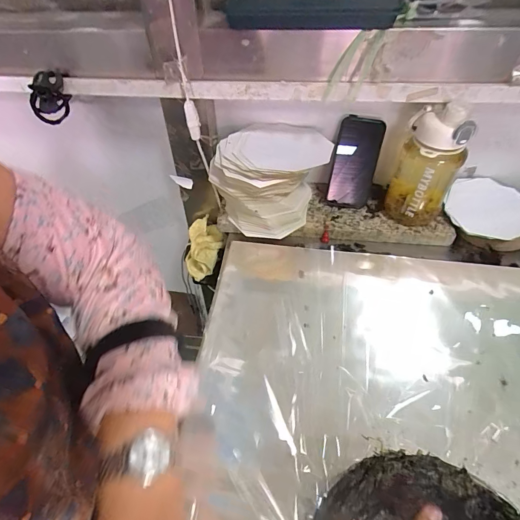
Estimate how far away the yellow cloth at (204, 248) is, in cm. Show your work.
Edge pixels: (206, 215), (197, 282)
Actual size ≈ 13.6 cm
Apparent size = √((206 − 197)² + (282 − 215)²) = 68 px
Focal length ≈ 340 px
Distance = focal length × actual size ÷ apparent size = 340 × 13.6 ÷ 68 = 68.0 cm
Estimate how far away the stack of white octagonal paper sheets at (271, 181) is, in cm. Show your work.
Edge pixels: (210, 162), (328, 162)
Actual size ≈ 20.3 cm
Apparent size = 328 − 210 = 118 px
Distance = focal length × actual size ÷ apparent size = 340 × 20.3 ÷ 118 = 58.5 cm
